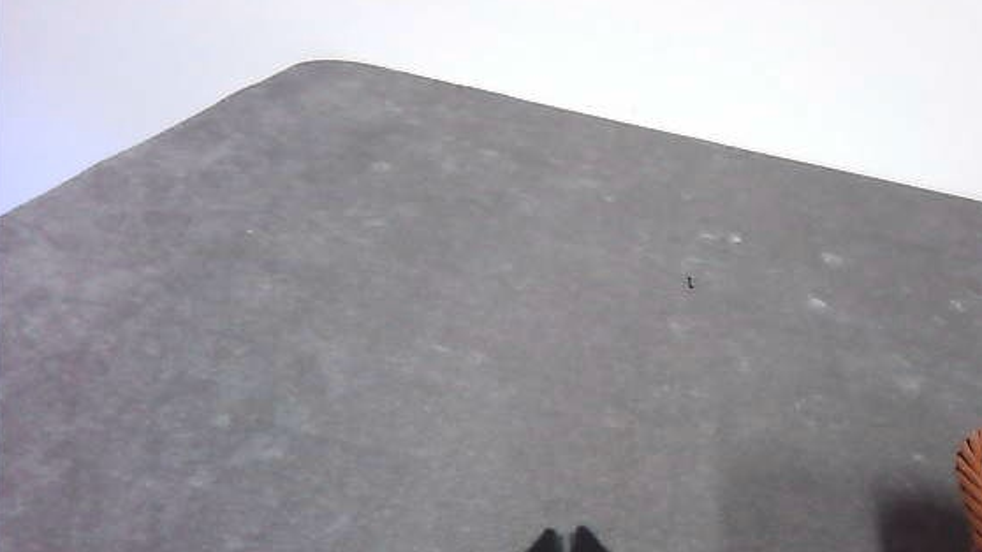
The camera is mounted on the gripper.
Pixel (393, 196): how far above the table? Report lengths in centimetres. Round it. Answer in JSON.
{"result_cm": 0}
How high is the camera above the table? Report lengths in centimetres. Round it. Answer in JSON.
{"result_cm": 21}
